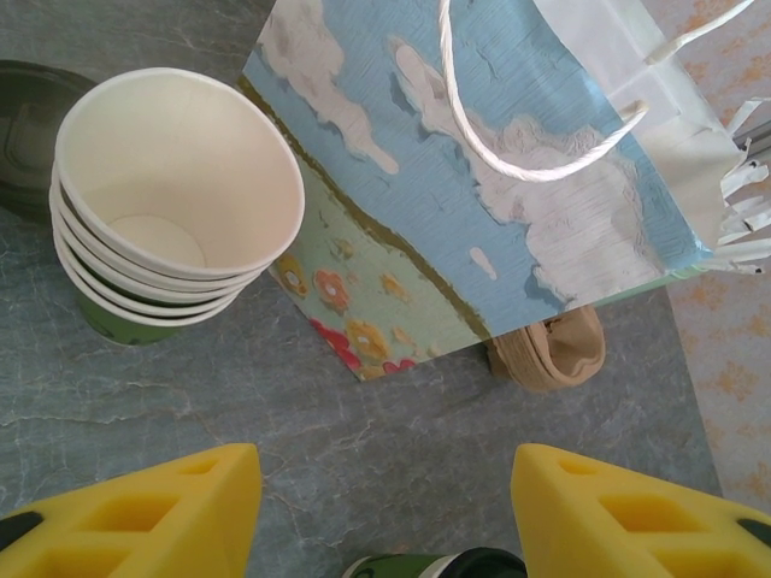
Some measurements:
[request] how about the printed paper gift bag @ (482, 182), up or down from the gripper axis in the gripper cam? Tell me briefly.
[reply] Up, as the camera sees it.
[request] how do i move the hand so it points straight at the spare black lid @ (27, 121), left/right and up/down
Tell me briefly.
[reply] 20.6 centimetres left and 4.2 centimetres up, roughly.
[request] How should I move, left or right, to get my gripper in line with the printed paper gift bag @ (482, 182)? Tell me briefly.
[reply] Easy: right.
